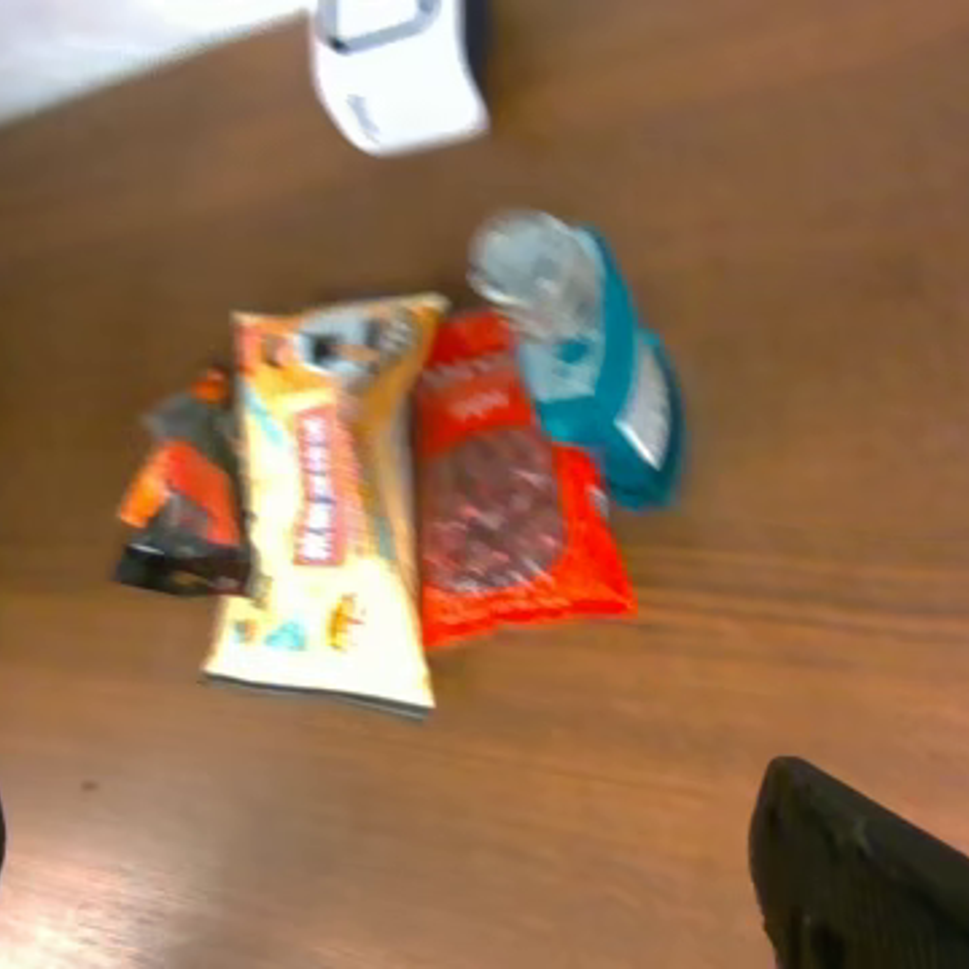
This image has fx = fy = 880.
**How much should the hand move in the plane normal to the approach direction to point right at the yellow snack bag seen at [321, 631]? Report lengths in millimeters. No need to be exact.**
left 27 and down 179

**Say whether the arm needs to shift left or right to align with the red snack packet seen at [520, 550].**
right

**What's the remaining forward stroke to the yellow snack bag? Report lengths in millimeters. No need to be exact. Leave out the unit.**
295

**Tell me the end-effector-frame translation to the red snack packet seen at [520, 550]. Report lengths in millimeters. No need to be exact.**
right 65, down 121 and forward 274

